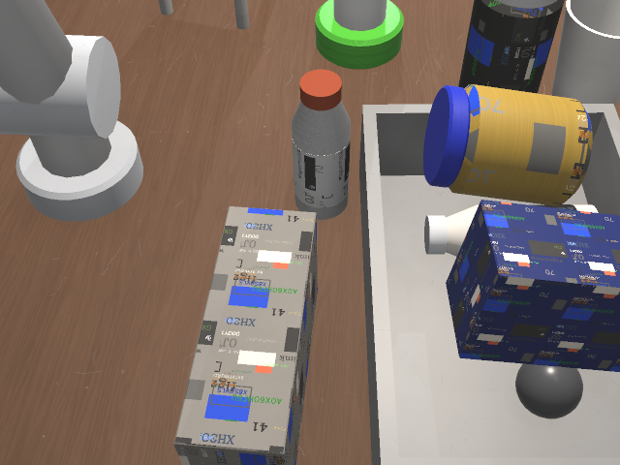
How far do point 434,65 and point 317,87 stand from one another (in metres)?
0.25

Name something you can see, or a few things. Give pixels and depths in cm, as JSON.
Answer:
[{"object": "jar", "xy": [507, 144], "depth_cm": 50.5}, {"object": "cup", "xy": [601, 55], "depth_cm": 59.8}, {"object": "box", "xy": [253, 343], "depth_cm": 43.0}]

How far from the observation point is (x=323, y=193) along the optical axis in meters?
0.58

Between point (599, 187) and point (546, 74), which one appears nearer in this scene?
point (599, 187)

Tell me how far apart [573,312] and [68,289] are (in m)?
0.37

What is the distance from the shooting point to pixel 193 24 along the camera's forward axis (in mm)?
779

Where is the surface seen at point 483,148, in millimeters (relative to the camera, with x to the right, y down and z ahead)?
(120, -58, 505)

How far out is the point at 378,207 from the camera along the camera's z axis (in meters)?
0.52

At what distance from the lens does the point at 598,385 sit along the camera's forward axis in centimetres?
50.9

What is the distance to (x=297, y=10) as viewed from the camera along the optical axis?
793mm

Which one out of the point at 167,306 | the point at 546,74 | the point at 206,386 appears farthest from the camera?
the point at 546,74

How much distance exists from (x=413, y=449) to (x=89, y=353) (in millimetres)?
240

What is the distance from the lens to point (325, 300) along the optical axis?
1.836 feet

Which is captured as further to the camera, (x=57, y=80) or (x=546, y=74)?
(x=546, y=74)

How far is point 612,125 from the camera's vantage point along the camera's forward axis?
0.57m

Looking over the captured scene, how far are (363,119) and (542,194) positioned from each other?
14.8 centimetres

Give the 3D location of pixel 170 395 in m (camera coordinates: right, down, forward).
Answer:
(-0.097, 0.113, 0.513)

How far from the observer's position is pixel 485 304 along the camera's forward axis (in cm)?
42.8
